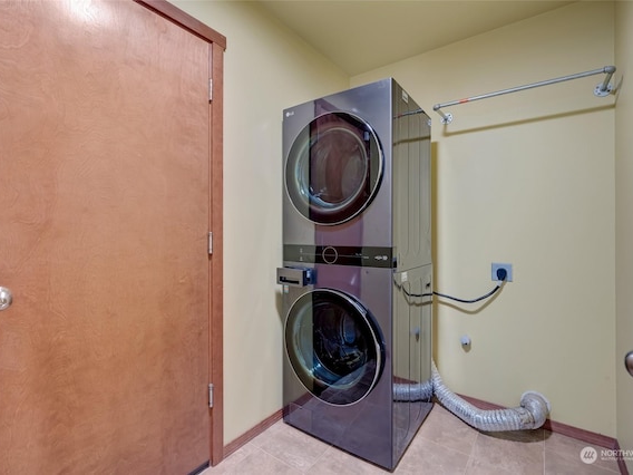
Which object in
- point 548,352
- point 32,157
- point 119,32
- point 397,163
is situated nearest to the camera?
point 32,157

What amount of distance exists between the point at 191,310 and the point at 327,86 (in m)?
1.79

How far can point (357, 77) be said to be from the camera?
257 cm

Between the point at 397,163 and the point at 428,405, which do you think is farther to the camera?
the point at 428,405

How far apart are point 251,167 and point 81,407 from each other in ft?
4.07

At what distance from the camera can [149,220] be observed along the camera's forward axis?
1278 mm

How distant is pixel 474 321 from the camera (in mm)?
2070

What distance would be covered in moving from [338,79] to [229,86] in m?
1.13

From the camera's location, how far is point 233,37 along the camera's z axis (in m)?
1.61

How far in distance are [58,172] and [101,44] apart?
492mm

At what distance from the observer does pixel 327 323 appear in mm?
1708

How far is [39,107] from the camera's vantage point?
38.7 inches

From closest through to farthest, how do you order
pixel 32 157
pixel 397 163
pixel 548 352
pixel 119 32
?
pixel 32 157 < pixel 119 32 < pixel 397 163 < pixel 548 352

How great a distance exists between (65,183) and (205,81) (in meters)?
0.75

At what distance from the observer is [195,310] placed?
1449 millimetres

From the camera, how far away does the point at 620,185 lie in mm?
1600

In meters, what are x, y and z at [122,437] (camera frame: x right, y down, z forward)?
(-0.74, 0.76, 1.20)

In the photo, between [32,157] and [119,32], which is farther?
[119,32]

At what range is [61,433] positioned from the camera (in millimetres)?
1049

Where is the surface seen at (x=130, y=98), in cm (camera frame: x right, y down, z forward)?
(-71, -53, 121)

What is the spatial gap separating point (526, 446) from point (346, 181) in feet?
5.48

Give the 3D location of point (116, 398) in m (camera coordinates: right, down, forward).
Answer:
(-0.75, 0.60, 1.19)

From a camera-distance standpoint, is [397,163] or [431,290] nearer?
[397,163]
